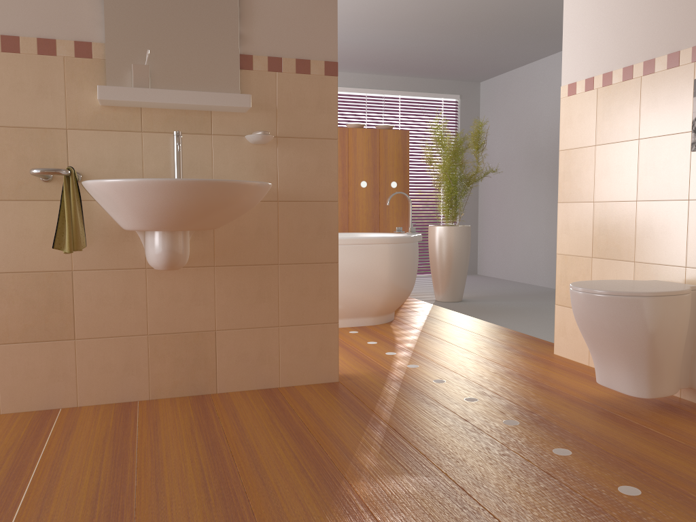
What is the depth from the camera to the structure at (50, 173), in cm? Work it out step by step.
Edges: (31, 174), (80, 174)
Real size across the line of sight ≈ 17.3 cm
Size in pixels = 80 - 31 = 49 px
Focal length ≈ 600 px
Distance = focal length · real size / size in pixels = 600 · 17.3 / 49 = 211.8 cm
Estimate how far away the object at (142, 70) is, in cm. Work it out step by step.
Edges: (148, 49), (148, 88)
Real size across the line of sight ≈ 14.4 cm
Size in pixels = 88 - 49 = 39 px
Distance = focal length · real size / size in pixels = 600 · 14.4 / 39 = 221.5 cm
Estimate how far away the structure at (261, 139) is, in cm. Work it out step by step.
Edges: (245, 137), (273, 138)
Real size across the line of sight ≈ 11.4 cm
Size in pixels = √((273 - 245)² + (138 - 137)²) = 28 px
Distance = focal length · real size / size in pixels = 600 · 11.4 / 28 = 244.3 cm
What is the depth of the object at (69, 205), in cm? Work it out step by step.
Edges: (71, 166), (57, 249)
Real size across the line of sight ≈ 29.7 cm
Size in pixels = √((71 - 57)² + (249 - 166)²) = 84 px
Distance = focal length · real size / size in pixels = 600 · 29.7 / 84 = 212.1 cm
